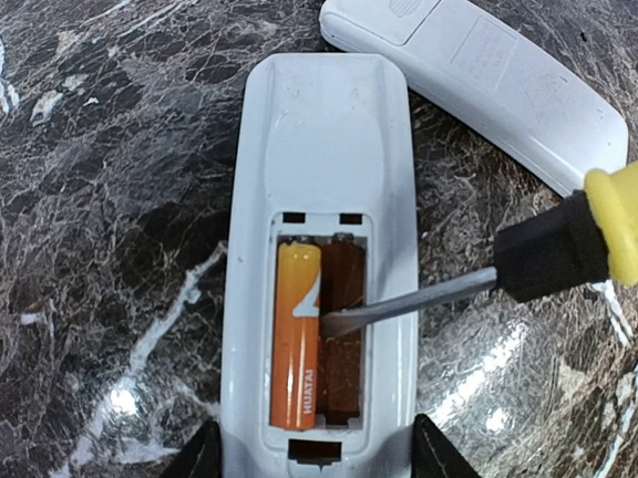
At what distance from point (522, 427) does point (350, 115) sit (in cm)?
11.3

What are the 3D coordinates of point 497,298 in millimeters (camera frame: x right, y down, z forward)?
(59, 19, 115)

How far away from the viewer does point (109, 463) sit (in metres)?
0.089

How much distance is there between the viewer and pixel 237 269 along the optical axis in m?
0.091

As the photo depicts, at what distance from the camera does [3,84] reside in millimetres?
118

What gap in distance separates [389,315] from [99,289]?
0.086 meters

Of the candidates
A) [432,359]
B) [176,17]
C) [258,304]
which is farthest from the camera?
[176,17]

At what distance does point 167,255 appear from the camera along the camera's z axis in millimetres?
108

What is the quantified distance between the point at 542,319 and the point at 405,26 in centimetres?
11.3

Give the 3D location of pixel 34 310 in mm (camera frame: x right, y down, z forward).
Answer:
(-92, 24, 98)

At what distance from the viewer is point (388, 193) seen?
9.3cm

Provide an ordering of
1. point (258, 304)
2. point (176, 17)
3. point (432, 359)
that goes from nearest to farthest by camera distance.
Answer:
point (258, 304) → point (432, 359) → point (176, 17)

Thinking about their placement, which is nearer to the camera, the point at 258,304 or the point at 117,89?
the point at 258,304

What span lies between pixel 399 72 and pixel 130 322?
0.110m

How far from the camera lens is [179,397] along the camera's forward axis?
0.098m

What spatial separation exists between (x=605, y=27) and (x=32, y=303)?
1.067ft

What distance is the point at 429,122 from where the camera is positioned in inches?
5.08

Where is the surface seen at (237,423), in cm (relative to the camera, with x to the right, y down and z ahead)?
(-1.9, 4.4, 8.2)

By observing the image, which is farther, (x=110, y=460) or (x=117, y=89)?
(x=117, y=89)

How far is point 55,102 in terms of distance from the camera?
4.62 inches

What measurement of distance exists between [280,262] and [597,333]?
122mm

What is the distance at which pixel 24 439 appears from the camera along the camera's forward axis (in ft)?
0.283

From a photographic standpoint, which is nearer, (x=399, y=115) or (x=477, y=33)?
(x=399, y=115)
